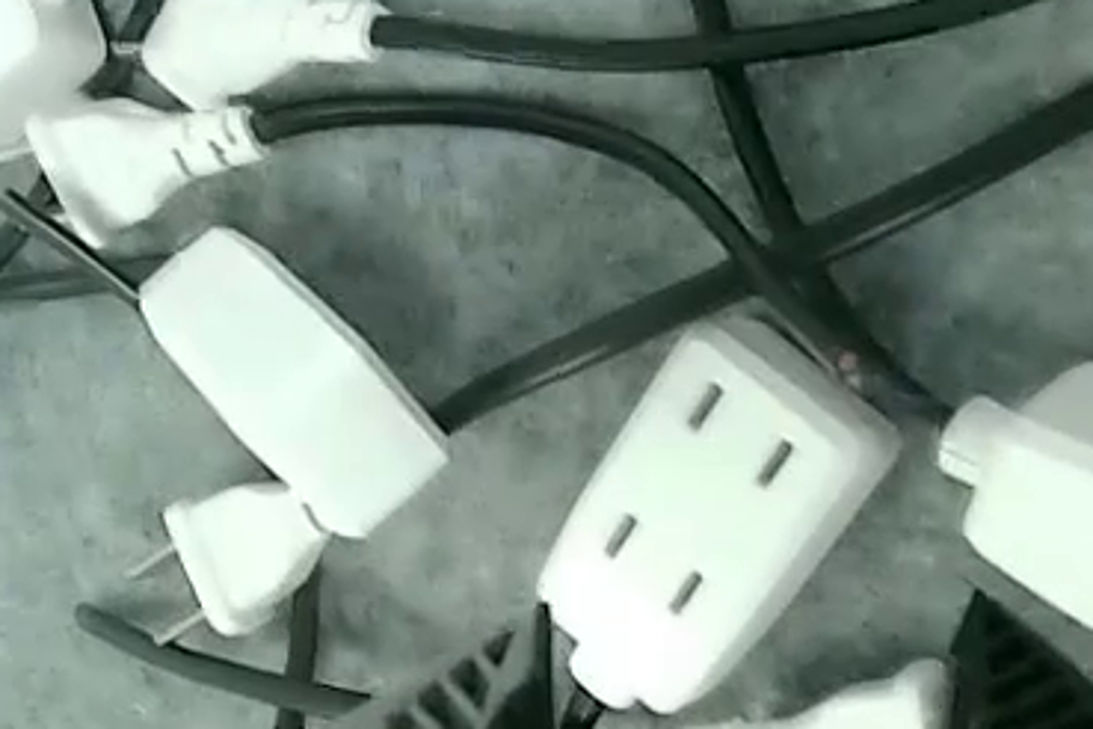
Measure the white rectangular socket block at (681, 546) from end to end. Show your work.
Actual size ≈ 5.4 cm
Edges: (583, 683), (813, 364)
Apparent size = √((813 − 583)² + (683 − 364)²) = 393 px
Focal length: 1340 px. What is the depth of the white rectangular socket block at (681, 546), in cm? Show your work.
Depth = focal length × actual size / apparent size = 1340 × 5.4 / 393 = 18.4 cm
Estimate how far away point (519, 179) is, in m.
0.191
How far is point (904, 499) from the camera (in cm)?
17.6
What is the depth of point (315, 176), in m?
0.204
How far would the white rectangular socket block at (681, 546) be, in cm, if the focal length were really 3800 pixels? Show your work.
Depth = focal length × actual size / apparent size = 3800 × 5.4 / 393 = 52.2 cm
